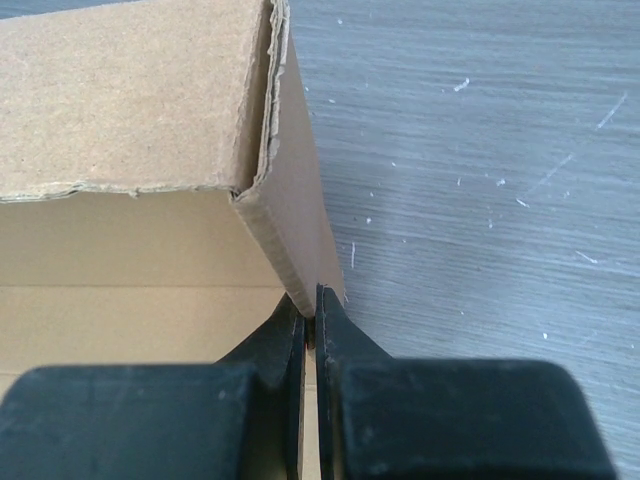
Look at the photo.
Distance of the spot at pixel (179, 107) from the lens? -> It's roughly 82 mm from the lens.
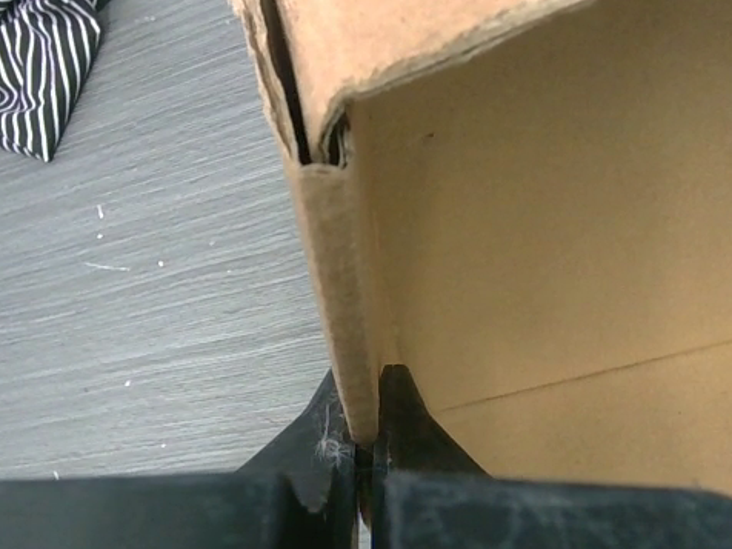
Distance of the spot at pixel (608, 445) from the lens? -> It's roughly 230 mm from the lens.
